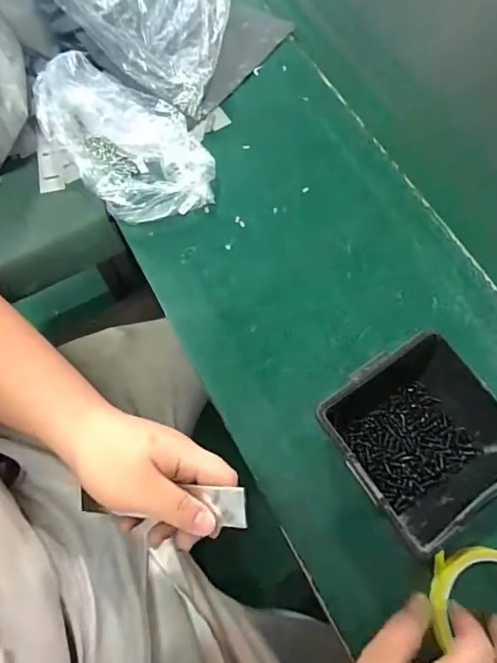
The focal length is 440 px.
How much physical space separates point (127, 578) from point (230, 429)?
5.86 inches

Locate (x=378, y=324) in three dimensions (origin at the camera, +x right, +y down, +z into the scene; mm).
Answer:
(117, -8, 425)

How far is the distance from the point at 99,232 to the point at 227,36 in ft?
0.932

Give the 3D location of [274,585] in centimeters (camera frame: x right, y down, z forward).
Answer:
(3.7, 41.8, 77.7)

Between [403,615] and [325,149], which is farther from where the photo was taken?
[325,149]

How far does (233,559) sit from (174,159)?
2.223 feet

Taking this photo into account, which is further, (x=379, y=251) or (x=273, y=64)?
(x=273, y=64)

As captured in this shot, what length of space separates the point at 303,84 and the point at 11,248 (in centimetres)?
36.1

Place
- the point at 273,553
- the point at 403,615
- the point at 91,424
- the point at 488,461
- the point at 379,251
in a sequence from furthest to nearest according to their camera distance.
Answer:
the point at 273,553, the point at 379,251, the point at 488,461, the point at 403,615, the point at 91,424

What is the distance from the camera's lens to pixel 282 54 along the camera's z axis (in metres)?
0.499

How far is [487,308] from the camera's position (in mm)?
443

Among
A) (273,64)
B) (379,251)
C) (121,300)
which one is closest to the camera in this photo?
(379,251)

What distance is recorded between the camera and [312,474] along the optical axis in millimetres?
385

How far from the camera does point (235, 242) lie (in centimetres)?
43.1

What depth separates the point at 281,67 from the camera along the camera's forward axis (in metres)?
0.491

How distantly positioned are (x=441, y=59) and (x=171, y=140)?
1.440m

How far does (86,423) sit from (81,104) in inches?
11.90

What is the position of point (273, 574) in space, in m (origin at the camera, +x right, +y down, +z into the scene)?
(0.036, 0.403, 0.783)

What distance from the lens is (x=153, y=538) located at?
0.335m

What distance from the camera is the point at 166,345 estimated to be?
558 mm

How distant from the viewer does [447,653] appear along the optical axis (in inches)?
12.86

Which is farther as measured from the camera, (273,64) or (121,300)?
(121,300)

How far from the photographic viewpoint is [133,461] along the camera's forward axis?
1.007 feet
